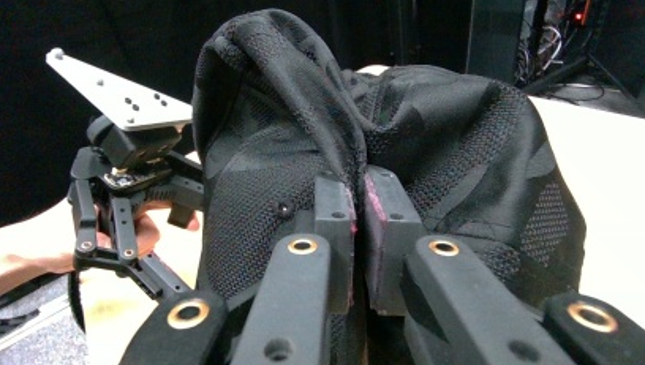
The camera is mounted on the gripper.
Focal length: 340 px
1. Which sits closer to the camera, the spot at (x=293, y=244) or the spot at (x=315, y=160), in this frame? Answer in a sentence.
The spot at (x=293, y=244) is closest.
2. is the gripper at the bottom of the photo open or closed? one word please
closed
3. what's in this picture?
a robot gripper is pinching a black mesh fabric item over a light tabletop, with a hand holding another gripper device off to the left.
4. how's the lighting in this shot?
the tabletop is bright and washed out while the background is quite dark.
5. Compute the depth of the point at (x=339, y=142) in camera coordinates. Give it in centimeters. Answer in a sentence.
I'd estimate 9.9 cm.
